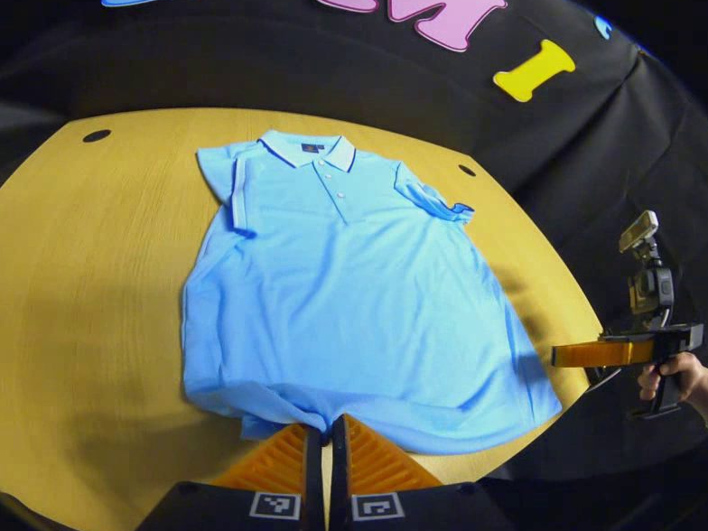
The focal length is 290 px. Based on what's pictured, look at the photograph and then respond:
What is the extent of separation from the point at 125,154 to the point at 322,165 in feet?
1.050

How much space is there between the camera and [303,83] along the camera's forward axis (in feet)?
1.524

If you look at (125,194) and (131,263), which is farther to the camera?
(125,194)

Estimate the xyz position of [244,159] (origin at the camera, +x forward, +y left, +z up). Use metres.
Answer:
(0.369, 0.153, 0.177)

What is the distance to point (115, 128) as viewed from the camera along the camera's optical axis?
342 mm

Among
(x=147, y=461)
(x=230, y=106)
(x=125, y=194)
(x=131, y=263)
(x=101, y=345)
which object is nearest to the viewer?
(x=147, y=461)

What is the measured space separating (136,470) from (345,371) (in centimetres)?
18.5

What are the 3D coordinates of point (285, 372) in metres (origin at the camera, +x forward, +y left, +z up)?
(0.196, 0.050, -0.090)

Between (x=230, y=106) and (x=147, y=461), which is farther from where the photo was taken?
(x=230, y=106)

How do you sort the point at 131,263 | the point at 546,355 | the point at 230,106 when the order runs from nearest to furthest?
the point at 131,263, the point at 546,355, the point at 230,106

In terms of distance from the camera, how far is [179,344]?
178mm

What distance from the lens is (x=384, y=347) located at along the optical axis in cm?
24.3

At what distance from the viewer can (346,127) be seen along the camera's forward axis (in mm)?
587

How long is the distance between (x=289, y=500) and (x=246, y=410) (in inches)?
3.74

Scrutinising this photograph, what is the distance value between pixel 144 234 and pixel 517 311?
0.471m

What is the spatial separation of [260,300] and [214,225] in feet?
0.342

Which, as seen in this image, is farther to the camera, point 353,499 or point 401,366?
point 401,366

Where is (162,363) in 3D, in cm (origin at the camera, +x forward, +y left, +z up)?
(16.2, 13.7, -7.7)

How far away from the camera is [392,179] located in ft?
1.584

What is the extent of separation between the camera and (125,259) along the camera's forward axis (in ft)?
0.670

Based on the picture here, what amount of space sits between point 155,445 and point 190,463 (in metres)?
0.028

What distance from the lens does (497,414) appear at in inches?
9.01

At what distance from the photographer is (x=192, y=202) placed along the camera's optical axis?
11.17 inches
